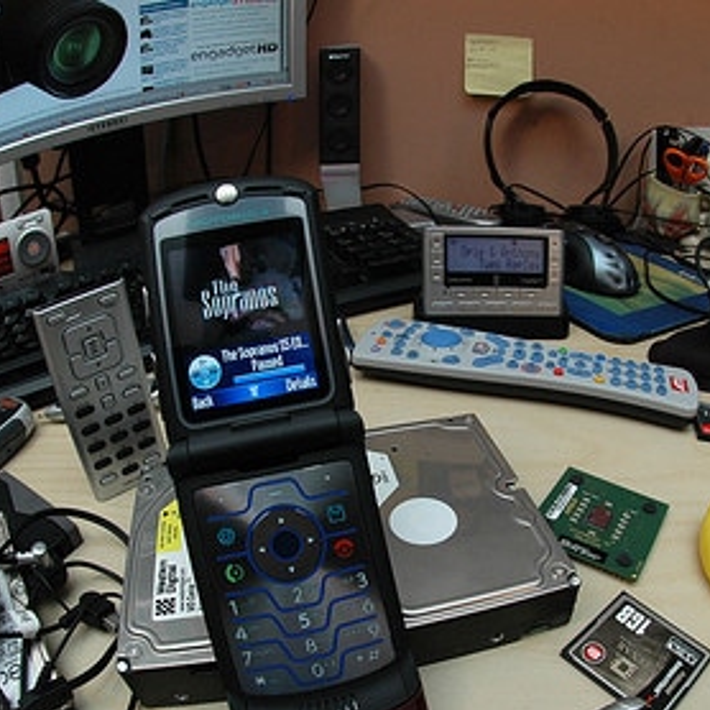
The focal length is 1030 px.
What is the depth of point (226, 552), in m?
0.34
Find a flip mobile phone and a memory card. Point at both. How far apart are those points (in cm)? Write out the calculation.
Flip mobile phone: pixel (277, 481), depth ≈ 34.0 cm
Memory card: pixel (639, 655), depth ≈ 37.0 cm
Offset in the image plane ≈ 14.1 cm
Depth offset = 37.0 − 34.0 = 3.0 cm
Straight-line distance = √(offset in the image plane² + depth offset²) = √(14.1² + 3.0²) = 14.4 cm
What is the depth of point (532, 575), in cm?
36.9
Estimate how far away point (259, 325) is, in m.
0.34
